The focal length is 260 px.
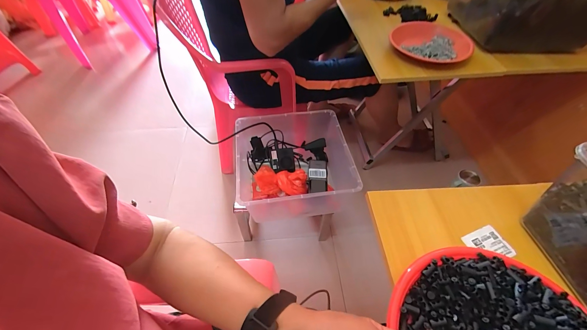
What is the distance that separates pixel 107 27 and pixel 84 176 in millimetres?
2329

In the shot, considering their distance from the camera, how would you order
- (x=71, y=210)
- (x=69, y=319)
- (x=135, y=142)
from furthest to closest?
(x=135, y=142), (x=71, y=210), (x=69, y=319)

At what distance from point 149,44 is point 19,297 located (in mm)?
1786

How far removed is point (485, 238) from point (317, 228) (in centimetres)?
57.3

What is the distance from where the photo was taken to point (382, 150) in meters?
1.05

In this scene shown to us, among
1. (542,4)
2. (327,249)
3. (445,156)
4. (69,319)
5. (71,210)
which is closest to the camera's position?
(69,319)

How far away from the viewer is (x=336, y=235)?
0.91 meters

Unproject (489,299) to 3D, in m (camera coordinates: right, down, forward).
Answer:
(0.228, 0.157, 0.300)

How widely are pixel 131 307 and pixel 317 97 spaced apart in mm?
740

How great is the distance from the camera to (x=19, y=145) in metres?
0.19

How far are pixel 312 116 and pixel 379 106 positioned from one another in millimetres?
566

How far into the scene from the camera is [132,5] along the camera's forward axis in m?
1.48

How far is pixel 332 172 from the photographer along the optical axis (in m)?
0.90

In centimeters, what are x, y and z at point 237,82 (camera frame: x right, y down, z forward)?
(-16.4, -24.1, 75.0)

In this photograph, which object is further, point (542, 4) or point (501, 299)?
point (542, 4)

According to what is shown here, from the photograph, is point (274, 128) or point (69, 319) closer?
point (69, 319)

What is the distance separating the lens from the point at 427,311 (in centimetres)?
30.3

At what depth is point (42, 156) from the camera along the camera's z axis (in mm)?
198

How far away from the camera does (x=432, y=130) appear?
114.1 cm

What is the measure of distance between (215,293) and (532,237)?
0.47 metres

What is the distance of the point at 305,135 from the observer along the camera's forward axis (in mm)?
835

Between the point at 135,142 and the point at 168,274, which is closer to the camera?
the point at 168,274

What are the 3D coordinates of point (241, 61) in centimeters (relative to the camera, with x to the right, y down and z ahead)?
(-13.8, -27.3, 68.0)
